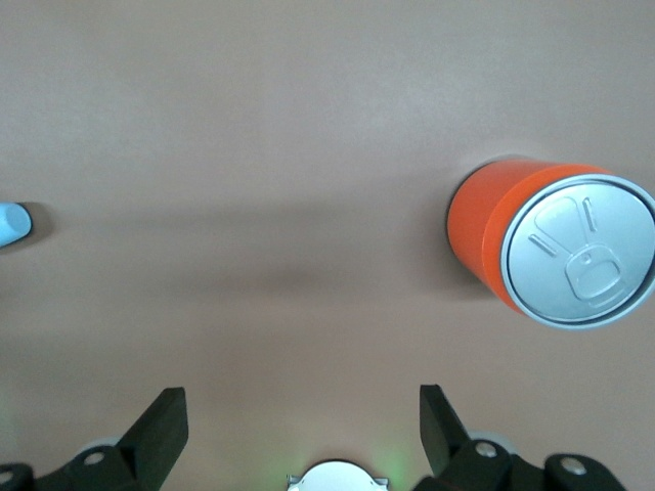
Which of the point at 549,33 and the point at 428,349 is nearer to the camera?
the point at 549,33

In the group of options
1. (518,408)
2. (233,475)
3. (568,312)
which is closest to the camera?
(568,312)

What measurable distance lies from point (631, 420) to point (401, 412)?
385 mm

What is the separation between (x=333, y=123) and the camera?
571 millimetres

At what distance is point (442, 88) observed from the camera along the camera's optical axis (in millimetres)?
552

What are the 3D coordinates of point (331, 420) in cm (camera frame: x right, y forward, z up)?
(0.2, 69.5, -30.6)

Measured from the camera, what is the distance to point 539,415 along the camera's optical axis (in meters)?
0.67

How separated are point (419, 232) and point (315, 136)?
8.32 inches

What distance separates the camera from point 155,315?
661 millimetres

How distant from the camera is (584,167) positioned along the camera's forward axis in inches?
15.88

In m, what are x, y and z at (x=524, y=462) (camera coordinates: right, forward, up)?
(0.051, 0.103, -0.057)

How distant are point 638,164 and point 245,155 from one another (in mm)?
569

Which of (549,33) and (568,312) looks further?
(549,33)

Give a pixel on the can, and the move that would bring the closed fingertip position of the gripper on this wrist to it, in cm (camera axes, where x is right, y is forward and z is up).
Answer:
(541, 251), offset (22.8, 23.9, 5.6)

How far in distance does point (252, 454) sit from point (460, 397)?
0.39 meters

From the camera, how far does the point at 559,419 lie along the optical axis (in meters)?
0.67

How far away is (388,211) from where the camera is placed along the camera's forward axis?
0.60m

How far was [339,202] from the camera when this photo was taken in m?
0.60
